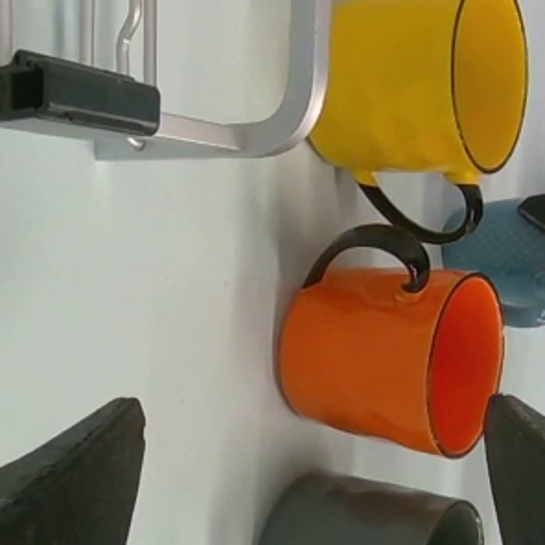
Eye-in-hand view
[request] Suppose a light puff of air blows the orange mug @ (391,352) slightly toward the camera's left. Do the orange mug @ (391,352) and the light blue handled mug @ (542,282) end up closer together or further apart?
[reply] further apart
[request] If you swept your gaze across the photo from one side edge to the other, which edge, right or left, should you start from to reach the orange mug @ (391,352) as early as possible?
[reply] right
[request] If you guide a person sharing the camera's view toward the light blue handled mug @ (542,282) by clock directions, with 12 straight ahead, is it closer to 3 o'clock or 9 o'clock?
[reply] 3 o'clock
